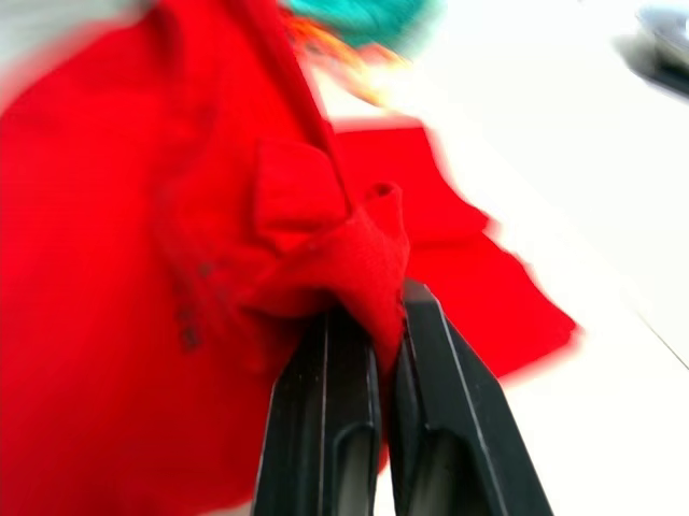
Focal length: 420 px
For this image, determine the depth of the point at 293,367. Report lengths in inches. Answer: 2.5
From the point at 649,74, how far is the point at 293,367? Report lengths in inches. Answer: 19.3
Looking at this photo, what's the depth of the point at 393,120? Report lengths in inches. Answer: 11.4
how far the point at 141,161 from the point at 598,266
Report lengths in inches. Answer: 9.4
